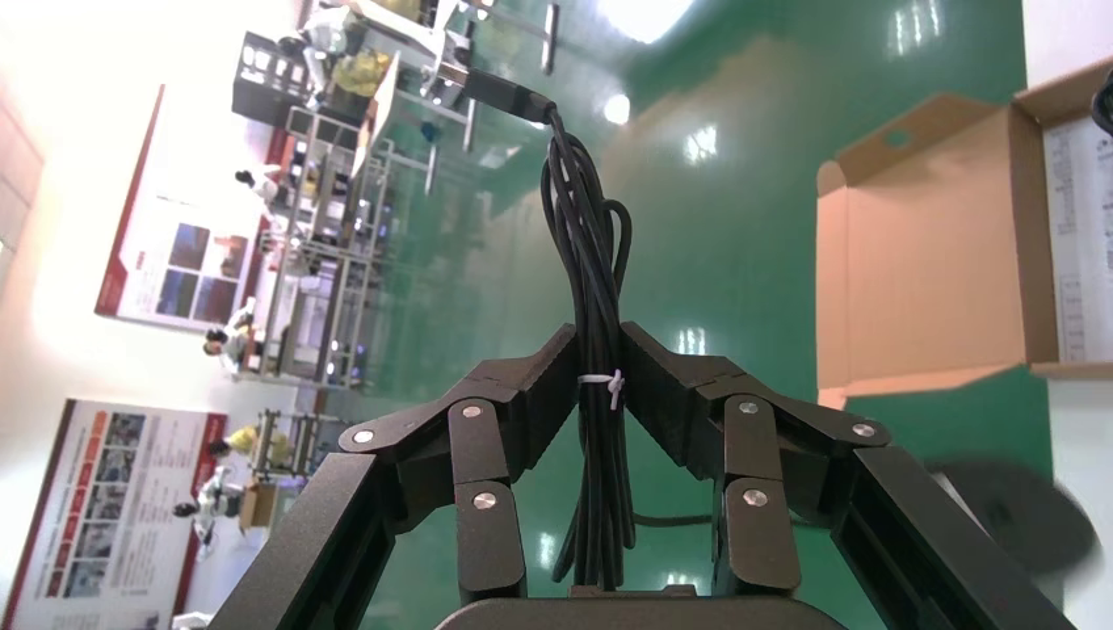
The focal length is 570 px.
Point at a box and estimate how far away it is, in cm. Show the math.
Pixel: (933, 232)
Opposite edges: (964, 99), (964, 383)
Size in pixels = 383 - 99 = 284 px
True size ≈ 25.4 cm
Depth = focal length · true size / size in pixels = 570 · 25.4 / 284 = 51.0 cm
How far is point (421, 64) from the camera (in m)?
4.412
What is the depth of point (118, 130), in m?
5.721
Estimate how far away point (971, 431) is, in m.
0.517
